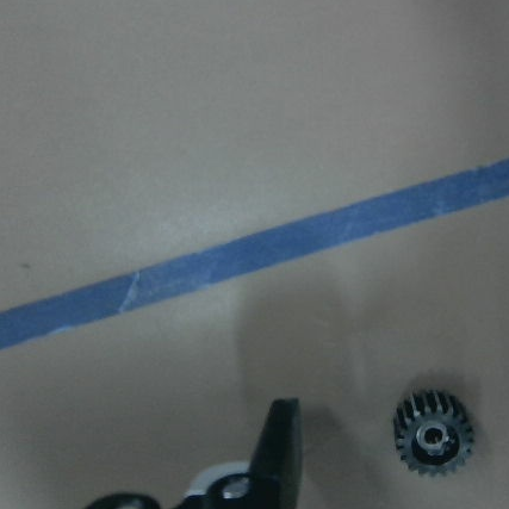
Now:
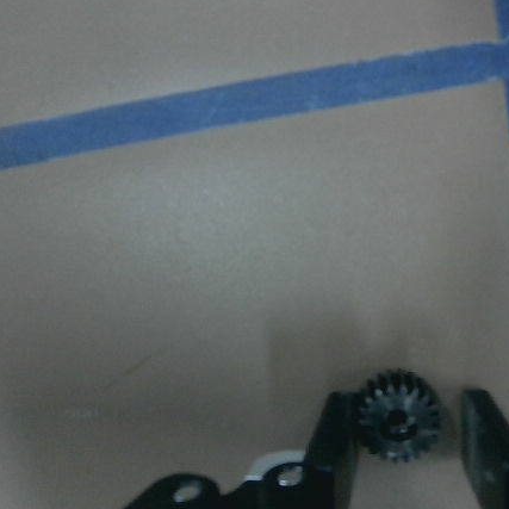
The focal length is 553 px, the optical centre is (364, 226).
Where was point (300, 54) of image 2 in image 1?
[425, 167]
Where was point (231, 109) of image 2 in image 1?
[366, 222]
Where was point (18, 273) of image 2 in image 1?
[182, 391]
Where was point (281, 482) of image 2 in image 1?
on the gripper
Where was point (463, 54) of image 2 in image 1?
out of view
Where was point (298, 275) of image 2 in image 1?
[437, 363]
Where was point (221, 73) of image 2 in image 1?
[354, 192]
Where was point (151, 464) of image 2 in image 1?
out of view
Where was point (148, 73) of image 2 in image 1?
[288, 200]
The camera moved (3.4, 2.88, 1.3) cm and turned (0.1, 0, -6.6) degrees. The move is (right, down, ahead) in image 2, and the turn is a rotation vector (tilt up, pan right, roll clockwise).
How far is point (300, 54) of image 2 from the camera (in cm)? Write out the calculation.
Match in image 1: (425, 167)
Lens distortion: small
Corrected for the turn = (425, 167) rotated by (-0.1, 0, 6.6) degrees = (431, 175)
Shift in x = 431 - 300 = 131 px
Pixels from centre = 431 - 364 = 67 px
Depth = (focal length * move right - pixels from centre * move ahead) / shift = (553 * 3.4 - 67 * 1.3) / 131 = (1880.2 - 87.1) / 131 = 1793.1 / 131 = 13.7 cm
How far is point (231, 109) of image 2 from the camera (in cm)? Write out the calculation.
Match in image 1: (366, 222)
Lens distortion: small
Corrected for the turn = (366, 222) rotated by (-0.1, 0, 6.6) degrees = (366, 223)
Shift in x = 366 - 231 = 135 px
Pixels from centre = 366 - 364 = 2 px
Depth = (focal length * move right - pixels from centre * move ahead) / shift = (553 * 3.4 - 2 * 1.3) / 135 = (1880.2 - 2.6) / 135 = 1877.6 / 135 = 13.9 cm
